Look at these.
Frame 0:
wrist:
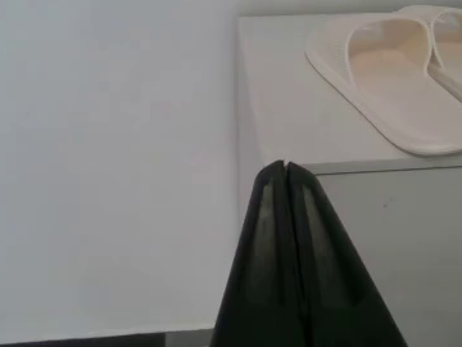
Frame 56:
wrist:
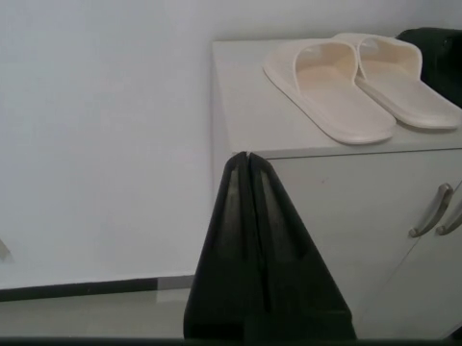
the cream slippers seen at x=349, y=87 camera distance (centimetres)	36
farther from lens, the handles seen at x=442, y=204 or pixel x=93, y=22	pixel x=93, y=22
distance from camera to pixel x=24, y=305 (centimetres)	91
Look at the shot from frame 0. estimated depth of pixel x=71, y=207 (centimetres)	70
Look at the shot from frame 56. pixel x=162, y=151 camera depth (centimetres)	65
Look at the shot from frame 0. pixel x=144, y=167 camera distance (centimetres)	66
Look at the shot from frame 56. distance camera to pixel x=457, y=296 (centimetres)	60
